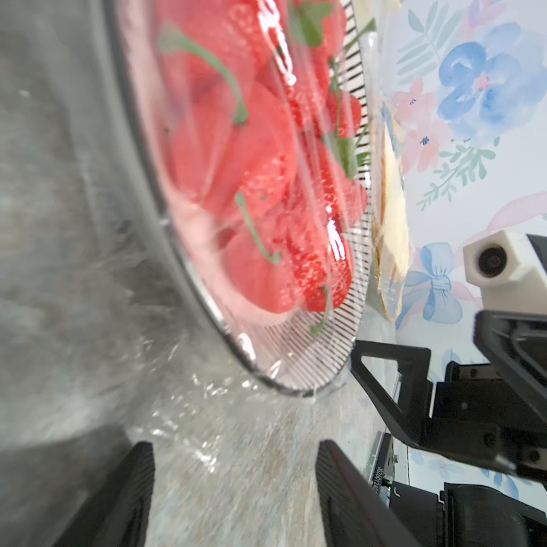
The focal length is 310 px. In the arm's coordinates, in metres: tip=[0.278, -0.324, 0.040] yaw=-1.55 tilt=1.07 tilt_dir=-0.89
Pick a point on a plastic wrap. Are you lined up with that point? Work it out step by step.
Plastic wrap: at (287, 76)
Spot straight below the gripper: (177, 432)
Error right in the image ≈ -0.001 m
Error up in the image ≈ 0.108 m
Image right, in the arm's axes = (cos(yaw), sin(yaw)) = (cos(-1.55), sin(-1.55)) = (0.021, -1.000)
Image up, in the arm's axes = (-sin(yaw), cos(yaw)) = (1.000, 0.021)
Move = error right × image right + error up × image up = -0.001 × (0.021, -1.000) + 0.108 × (1.000, 0.021) = (0.108, 0.003) m
Goal = tip + move = (0.278, -0.324) + (0.108, 0.003) = (0.386, -0.321) m
Distance to move = √(0.108² + 0.003²) = 0.108 m
Lined up (within 0.02 m)? 0.108 ≥ 0.02, so no
